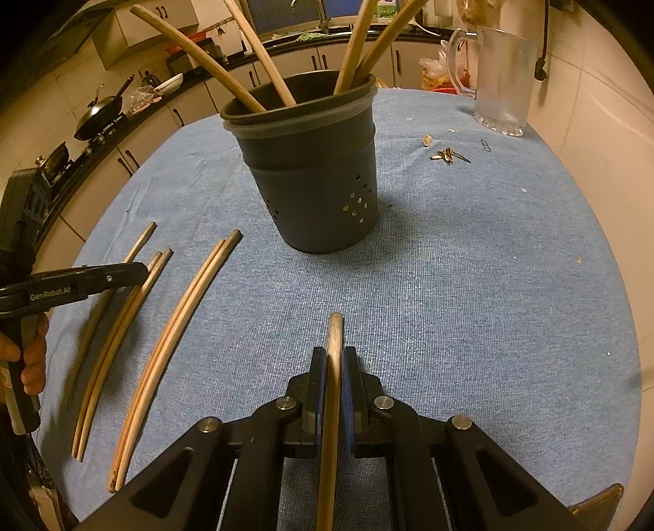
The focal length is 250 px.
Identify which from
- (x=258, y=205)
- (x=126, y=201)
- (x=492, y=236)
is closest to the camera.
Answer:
(x=492, y=236)

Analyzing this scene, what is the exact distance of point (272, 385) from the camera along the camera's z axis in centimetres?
12.7

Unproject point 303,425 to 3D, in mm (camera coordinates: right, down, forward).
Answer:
(-9, 44, 72)

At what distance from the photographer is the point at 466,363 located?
0.115 metres

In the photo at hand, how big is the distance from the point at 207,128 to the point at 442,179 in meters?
0.423

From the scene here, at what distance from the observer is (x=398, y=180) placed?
7.49 inches

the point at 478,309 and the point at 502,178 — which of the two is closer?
the point at 478,309

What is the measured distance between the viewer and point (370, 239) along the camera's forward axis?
0.537 ft

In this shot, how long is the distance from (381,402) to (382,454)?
0.020m

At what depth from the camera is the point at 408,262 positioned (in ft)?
0.495

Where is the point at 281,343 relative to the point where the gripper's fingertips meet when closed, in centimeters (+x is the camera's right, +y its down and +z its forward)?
(-2.9, -0.6, 0.9)

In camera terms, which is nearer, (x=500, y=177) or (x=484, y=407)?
(x=484, y=407)

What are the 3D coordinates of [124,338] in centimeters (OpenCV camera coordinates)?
(-17.6, 4.3, 15.8)

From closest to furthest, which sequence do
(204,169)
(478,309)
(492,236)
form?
(478,309)
(492,236)
(204,169)

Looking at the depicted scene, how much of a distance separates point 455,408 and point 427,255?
93mm

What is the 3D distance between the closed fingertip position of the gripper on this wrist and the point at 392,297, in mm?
48

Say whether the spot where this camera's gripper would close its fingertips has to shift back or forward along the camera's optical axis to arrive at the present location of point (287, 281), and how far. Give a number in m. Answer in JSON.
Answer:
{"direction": "forward", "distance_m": 0.029}

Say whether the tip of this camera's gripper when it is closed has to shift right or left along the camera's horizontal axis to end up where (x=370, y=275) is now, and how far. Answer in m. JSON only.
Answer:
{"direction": "right", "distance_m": 0.023}

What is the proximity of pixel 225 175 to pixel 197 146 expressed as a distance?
0.534ft

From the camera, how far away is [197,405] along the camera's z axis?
124mm

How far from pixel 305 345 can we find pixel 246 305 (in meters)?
0.048

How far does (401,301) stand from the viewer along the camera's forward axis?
139mm

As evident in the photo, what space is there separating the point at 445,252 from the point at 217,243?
17.0 centimetres

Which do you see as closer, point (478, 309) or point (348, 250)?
point (478, 309)

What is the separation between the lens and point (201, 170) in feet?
0.862

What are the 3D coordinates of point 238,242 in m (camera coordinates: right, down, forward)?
(-0.071, -0.036, 0.183)

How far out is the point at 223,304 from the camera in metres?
0.157
